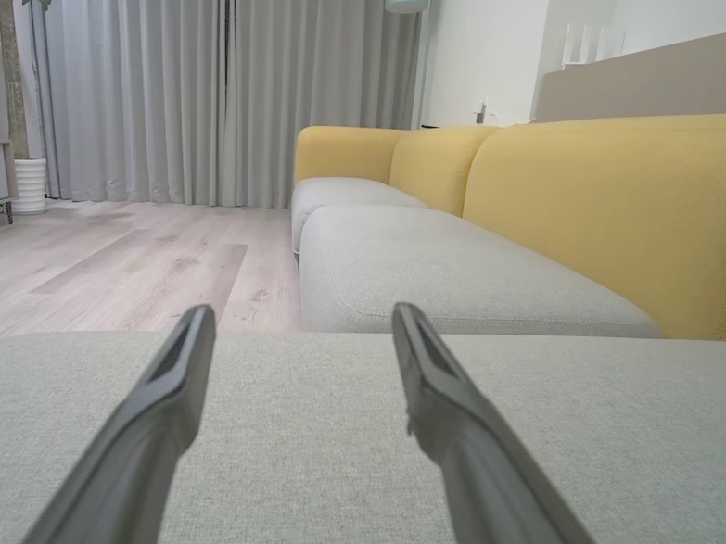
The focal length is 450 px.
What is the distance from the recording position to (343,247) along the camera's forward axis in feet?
3.34

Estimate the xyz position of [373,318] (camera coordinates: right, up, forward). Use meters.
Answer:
(0.014, -0.071, 0.699)

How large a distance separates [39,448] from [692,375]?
0.58m

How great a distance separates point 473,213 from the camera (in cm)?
170.5

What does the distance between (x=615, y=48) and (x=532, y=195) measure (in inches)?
39.11

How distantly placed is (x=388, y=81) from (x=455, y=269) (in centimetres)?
320.1

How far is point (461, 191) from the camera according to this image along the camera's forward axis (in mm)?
1832

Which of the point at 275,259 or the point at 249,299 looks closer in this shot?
the point at 249,299

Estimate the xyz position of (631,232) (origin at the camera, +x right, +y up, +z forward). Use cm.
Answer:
(51.1, 7.6, 93.4)

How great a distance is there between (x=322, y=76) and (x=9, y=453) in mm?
3708

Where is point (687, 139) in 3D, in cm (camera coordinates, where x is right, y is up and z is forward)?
(56.5, 23.2, 86.0)

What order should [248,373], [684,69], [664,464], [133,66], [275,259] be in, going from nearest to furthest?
[664,464]
[248,373]
[684,69]
[275,259]
[133,66]

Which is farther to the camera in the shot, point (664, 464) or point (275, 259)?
point (275, 259)

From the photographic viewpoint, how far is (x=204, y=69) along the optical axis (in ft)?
11.20

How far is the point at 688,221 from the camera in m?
0.81

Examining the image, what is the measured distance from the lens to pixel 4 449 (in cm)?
26.7

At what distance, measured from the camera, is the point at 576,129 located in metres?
1.22

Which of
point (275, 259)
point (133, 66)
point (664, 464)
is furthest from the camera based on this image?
point (133, 66)

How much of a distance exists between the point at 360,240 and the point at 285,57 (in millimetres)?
2974

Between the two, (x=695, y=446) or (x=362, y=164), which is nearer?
(x=695, y=446)

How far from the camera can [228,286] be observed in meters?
1.75

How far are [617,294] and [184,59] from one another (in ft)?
11.49

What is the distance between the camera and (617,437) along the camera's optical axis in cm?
35.2
